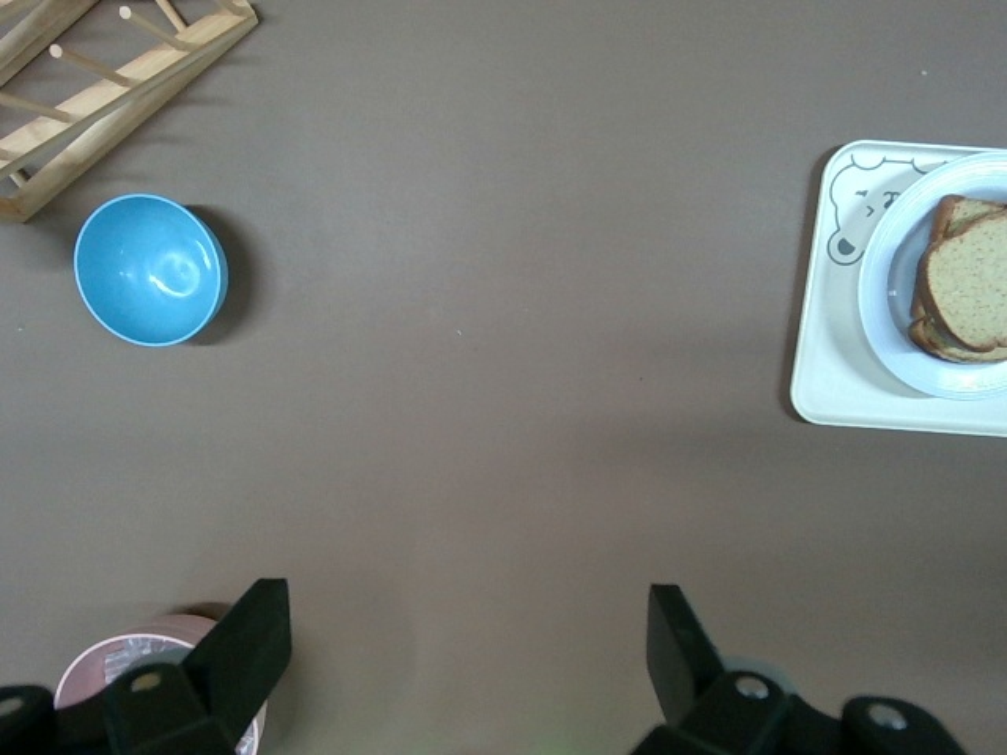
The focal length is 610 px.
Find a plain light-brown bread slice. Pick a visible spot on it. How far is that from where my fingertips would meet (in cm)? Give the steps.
Where the fingertips would meet: at (470, 615), depth: about 16.4 cm
Plain light-brown bread slice: at (963, 271), depth: about 51.5 cm
Ahead = object depth - fingertip depth = 51.5 - 16.4 = 35.1 cm
Right of the fingertips: about 39.9 cm
Down from the fingertips: about -15.9 cm
Total distance = sqrt(ahead^2 + right^2 + down^2) = sqrt(35.1^2 + 39.9^2 + (-15.9)^2) = 55.5 cm
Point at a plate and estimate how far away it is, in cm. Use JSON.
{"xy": [897, 244], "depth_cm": 55.3}
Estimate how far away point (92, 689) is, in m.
0.617
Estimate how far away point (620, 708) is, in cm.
66.8
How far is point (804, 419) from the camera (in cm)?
60.3
